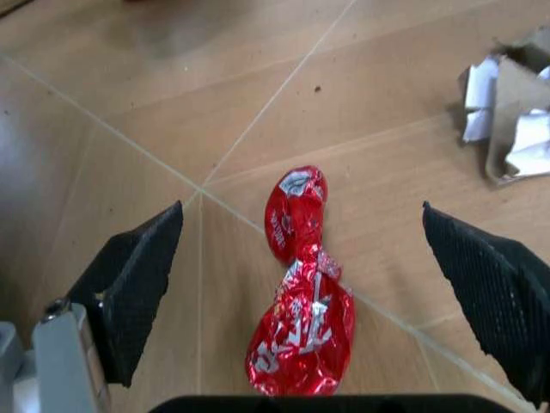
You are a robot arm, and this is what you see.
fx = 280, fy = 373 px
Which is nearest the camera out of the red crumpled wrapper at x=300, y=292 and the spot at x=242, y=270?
the red crumpled wrapper at x=300, y=292
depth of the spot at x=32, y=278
approx. 261 mm
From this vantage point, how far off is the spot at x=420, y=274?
approx. 197 mm
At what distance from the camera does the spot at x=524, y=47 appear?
approx. 271 mm
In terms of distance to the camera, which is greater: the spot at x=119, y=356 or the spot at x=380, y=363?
the spot at x=380, y=363
